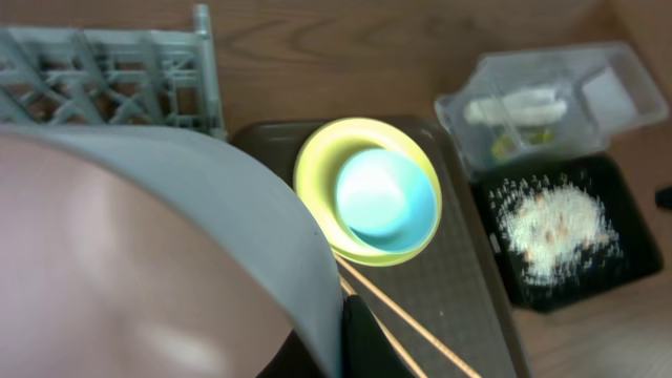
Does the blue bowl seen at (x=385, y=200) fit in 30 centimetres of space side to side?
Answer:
Yes
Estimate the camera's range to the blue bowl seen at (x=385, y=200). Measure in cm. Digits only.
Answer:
42.6
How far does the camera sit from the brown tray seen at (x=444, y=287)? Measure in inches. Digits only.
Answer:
16.3
